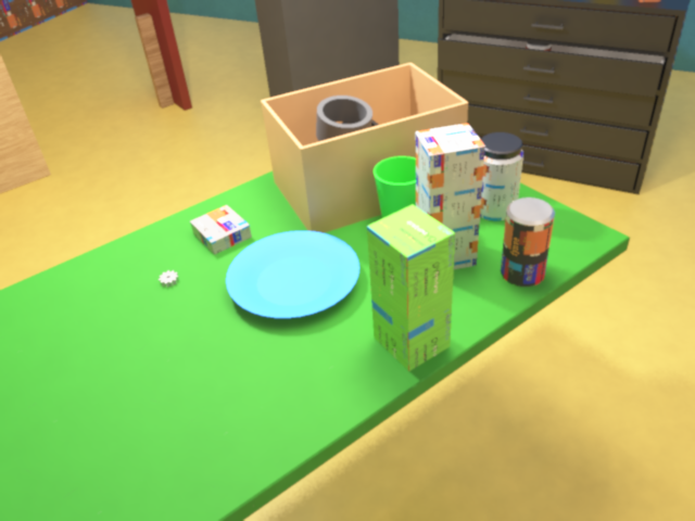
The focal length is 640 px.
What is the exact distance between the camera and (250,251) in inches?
41.17

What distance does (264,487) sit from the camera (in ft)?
2.407

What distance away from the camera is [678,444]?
1553 millimetres

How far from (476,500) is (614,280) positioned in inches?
35.72

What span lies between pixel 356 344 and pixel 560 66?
5.363 ft

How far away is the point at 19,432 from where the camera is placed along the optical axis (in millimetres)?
819

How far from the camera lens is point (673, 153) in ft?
8.416

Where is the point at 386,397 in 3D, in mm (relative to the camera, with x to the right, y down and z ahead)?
(49, 175, 821)

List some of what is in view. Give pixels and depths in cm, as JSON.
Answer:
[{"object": "plate", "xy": [292, 274], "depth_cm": 101.8}, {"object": "can", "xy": [527, 241], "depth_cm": 90.4}, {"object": "box", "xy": [412, 284], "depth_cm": 75.9}]

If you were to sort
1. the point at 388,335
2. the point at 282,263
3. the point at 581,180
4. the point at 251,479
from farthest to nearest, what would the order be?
the point at 581,180 > the point at 282,263 > the point at 388,335 > the point at 251,479

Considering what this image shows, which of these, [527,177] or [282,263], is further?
[527,177]

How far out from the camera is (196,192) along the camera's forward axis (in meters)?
2.592

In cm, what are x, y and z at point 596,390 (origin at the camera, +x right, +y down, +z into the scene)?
(65.7, 34.2, 169.4)

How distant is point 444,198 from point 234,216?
390 mm

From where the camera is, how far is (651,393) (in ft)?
5.492

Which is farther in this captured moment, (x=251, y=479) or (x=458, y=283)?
(x=458, y=283)

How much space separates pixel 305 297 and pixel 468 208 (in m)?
0.276

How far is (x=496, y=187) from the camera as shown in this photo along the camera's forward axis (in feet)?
3.427
